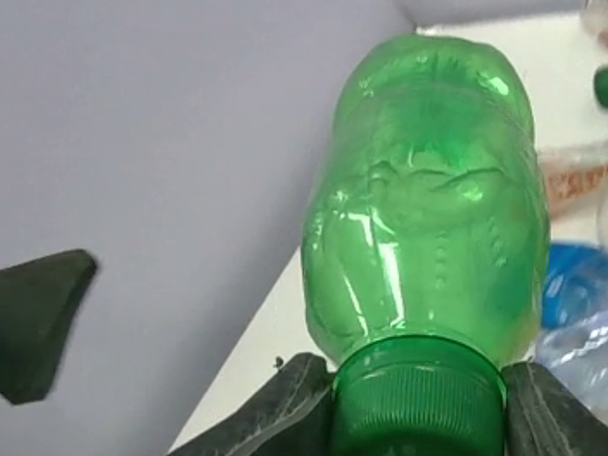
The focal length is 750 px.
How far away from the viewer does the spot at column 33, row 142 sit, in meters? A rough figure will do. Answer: 0.74 meters
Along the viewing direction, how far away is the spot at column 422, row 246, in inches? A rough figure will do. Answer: 6 inches
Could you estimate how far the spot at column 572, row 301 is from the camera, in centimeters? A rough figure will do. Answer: 51 centimeters
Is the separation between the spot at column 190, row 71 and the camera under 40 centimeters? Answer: no
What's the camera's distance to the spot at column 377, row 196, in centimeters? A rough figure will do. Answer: 15 centimeters
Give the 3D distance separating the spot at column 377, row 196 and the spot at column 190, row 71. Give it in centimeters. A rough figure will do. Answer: 69 centimeters
